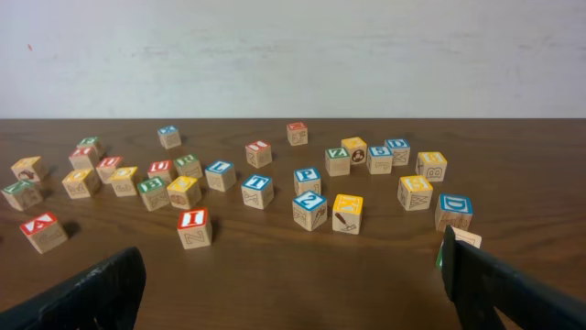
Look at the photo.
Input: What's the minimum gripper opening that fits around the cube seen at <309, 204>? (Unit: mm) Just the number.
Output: 38
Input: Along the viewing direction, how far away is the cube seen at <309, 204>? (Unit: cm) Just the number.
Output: 33.4
